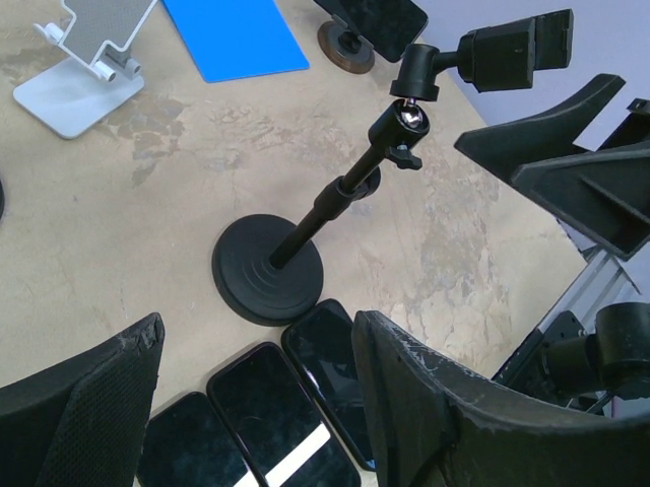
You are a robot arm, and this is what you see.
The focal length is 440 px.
If the camera pans left, does the black phone located at (192, 457) leave the frame earlier or later than whatever is at the centre right now? later
Imagine a barrier running down the left edge of the frame. Which would be nearer to it sideways, the thin dark phone located at (294, 450) or the black phone located at (192, 457)? the black phone
